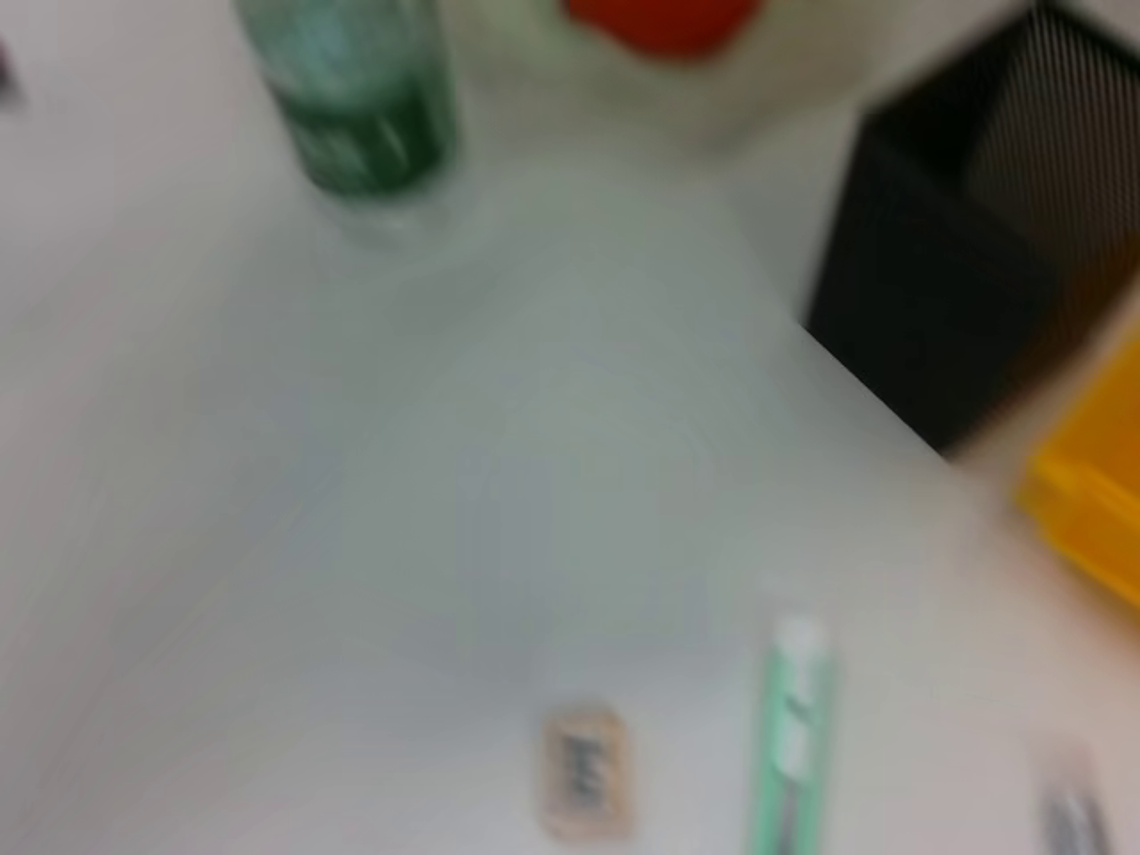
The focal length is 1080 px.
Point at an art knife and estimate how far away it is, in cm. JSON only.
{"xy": [784, 731], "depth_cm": 31.4}
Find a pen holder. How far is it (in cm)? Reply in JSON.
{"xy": [962, 287], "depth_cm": 29.1}
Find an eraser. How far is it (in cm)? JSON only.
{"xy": [586, 772], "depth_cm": 31.0}
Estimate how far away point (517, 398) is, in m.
0.361
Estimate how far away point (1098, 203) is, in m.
0.317
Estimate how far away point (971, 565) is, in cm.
33.3
